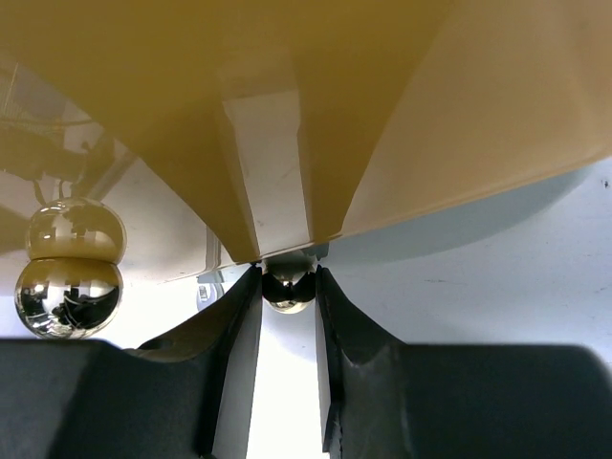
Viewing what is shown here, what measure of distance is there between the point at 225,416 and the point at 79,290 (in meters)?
0.051

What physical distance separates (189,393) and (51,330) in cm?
5.8

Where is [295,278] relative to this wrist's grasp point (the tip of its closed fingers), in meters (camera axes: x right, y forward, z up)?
(0.002, -0.009, 0.000)

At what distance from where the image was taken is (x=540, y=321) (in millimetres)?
136

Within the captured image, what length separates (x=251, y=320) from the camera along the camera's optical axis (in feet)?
0.362

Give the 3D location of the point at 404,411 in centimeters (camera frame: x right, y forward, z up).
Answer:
(0.9, 3.4, -1.6)

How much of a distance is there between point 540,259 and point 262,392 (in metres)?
0.178

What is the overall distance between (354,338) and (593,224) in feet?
0.345

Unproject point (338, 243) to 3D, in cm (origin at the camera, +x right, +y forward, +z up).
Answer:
(1.8, 20.8, -0.4)

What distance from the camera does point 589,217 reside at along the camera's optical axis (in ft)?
0.425

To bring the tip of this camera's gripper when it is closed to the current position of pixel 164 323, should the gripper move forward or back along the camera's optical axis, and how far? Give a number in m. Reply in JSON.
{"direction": "forward", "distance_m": 0.194}

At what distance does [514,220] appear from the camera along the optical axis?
146mm

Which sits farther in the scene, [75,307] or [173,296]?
[173,296]

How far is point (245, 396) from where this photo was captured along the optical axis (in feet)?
0.336

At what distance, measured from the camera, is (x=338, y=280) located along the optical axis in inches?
8.09

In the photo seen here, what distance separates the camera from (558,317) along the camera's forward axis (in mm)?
132

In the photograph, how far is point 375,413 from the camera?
0.152ft

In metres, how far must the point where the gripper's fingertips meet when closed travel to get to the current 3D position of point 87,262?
0.072

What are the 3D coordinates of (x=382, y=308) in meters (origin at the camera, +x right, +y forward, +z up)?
(0.037, 0.184, -0.036)

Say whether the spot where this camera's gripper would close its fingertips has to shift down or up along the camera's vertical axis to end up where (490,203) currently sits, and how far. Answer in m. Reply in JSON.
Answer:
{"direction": "up", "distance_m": 0.030}

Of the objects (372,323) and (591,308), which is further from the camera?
(591,308)

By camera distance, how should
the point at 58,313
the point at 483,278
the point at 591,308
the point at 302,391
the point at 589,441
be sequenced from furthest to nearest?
1. the point at 302,391
2. the point at 483,278
3. the point at 591,308
4. the point at 58,313
5. the point at 589,441

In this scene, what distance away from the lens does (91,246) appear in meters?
0.103

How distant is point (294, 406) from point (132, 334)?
250 mm

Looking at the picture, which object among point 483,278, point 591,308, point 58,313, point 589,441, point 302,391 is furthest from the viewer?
point 302,391

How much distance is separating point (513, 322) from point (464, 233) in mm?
40

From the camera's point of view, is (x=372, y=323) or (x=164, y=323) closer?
(x=372, y=323)
